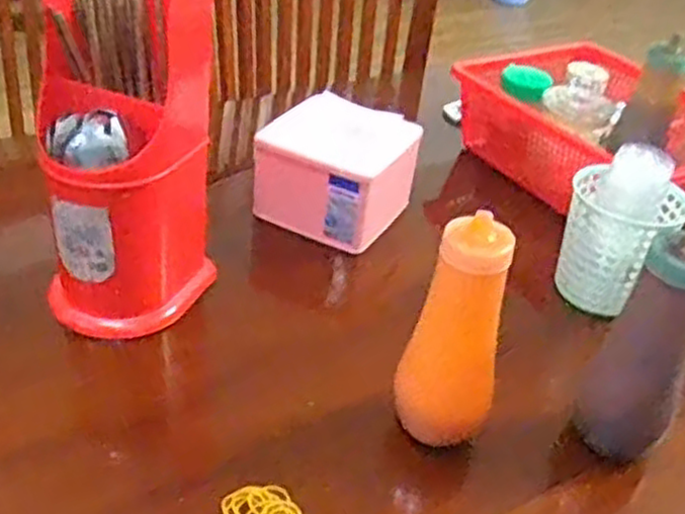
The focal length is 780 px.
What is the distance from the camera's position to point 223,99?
0.758 metres

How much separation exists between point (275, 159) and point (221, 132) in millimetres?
81

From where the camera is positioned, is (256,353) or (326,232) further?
(256,353)

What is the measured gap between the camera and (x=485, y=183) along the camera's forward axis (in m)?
0.936

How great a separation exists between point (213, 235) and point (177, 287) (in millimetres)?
151

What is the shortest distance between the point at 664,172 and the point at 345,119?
0.289 meters

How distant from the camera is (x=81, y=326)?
62.5cm

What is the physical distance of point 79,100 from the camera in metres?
0.561

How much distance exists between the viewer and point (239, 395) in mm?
826

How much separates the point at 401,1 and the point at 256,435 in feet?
2.073

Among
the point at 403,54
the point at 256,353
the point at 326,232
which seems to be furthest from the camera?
the point at 403,54

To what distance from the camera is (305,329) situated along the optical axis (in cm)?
82.5

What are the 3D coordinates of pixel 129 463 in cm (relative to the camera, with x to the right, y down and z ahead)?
(-22.4, 21.7, 80.8)

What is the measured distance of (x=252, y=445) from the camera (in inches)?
32.58

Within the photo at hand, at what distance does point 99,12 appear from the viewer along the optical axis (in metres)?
0.550

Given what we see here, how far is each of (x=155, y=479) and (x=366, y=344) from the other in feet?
0.867

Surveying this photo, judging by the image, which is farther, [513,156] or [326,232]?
[513,156]

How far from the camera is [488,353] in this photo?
20.54 inches

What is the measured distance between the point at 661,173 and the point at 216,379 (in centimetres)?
47.2

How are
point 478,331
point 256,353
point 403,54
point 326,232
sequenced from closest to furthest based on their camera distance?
point 478,331 < point 326,232 < point 256,353 < point 403,54

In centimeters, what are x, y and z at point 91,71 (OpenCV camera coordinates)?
(-18.5, -13.7, 56.8)

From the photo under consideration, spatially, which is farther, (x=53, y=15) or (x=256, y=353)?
(x=256, y=353)

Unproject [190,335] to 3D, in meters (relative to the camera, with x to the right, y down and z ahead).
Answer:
(-0.160, 0.082, 0.812)
